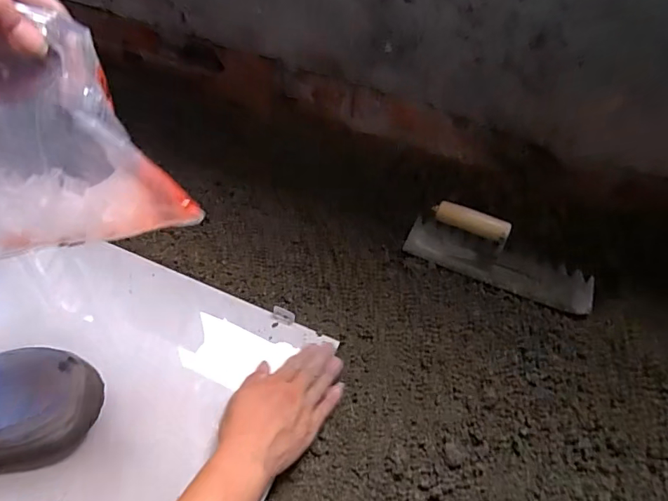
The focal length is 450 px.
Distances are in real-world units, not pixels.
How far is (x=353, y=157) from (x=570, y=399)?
0.561 meters

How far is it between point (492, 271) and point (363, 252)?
0.635 feet

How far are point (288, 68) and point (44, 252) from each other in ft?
1.631

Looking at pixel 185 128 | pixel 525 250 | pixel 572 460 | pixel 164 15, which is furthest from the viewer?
pixel 185 128

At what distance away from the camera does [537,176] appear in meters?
0.760

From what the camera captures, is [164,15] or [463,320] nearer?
[463,320]

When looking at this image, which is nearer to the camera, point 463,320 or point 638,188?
point 463,320

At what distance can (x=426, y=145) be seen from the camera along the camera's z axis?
816mm

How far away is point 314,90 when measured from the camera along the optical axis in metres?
0.831

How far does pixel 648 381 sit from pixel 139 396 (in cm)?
62.4

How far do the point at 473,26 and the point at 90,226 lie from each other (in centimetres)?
58.5

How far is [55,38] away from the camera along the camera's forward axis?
280 millimetres

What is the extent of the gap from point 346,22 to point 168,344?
0.548 m

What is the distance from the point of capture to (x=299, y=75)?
32.12 inches

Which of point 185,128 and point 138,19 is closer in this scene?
point 138,19

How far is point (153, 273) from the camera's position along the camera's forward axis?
622 mm

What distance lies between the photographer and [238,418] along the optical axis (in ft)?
1.473

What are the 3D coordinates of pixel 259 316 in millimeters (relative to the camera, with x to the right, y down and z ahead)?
(-98, 86, 594)

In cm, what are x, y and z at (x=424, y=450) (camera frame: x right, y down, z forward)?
(10.0, 22.1, 50.0)

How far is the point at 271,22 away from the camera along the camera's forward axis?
760mm

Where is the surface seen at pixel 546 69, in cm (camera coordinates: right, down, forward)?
(30.8, -26.3, 65.7)

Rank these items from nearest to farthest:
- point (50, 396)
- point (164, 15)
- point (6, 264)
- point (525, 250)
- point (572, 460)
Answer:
1. point (50, 396)
2. point (572, 460)
3. point (6, 264)
4. point (525, 250)
5. point (164, 15)

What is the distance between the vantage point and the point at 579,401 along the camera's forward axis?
0.554m
